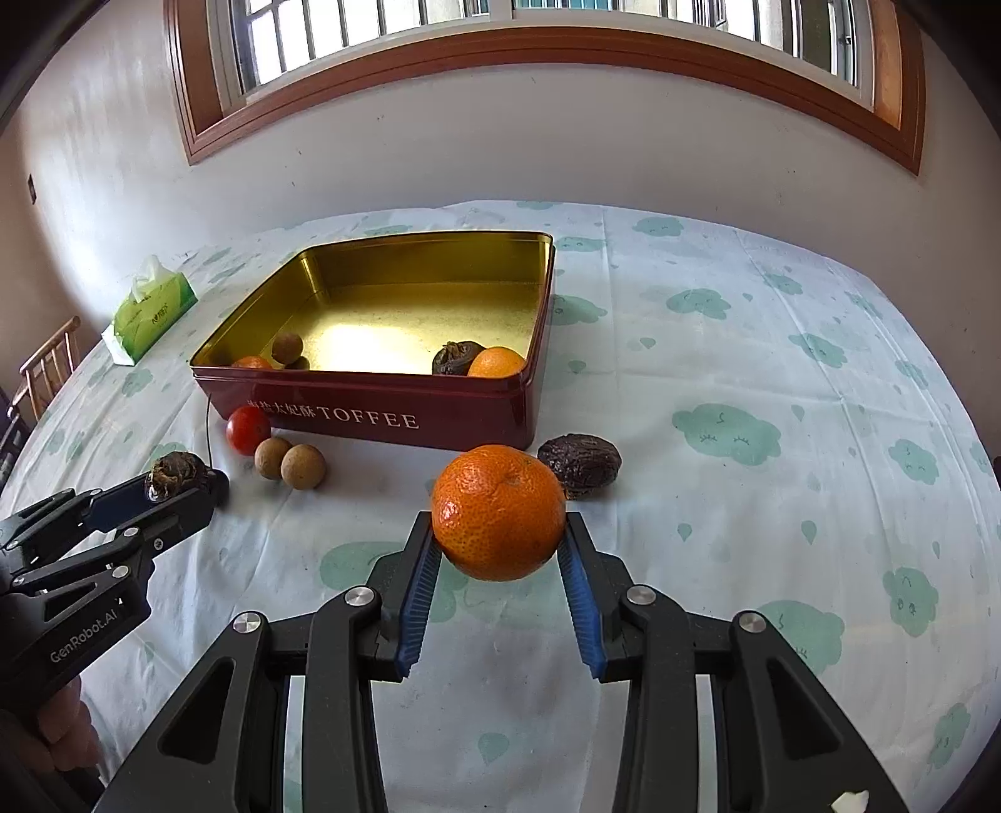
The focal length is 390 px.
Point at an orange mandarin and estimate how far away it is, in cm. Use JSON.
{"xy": [499, 511], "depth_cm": 9.9}
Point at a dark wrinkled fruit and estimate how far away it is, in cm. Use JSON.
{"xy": [580, 466], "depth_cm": 15.7}
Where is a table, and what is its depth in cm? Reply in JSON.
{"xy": [782, 376], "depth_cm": 22.2}
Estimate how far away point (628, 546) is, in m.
0.158
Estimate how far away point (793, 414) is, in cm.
19.8
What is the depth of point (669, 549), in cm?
15.5
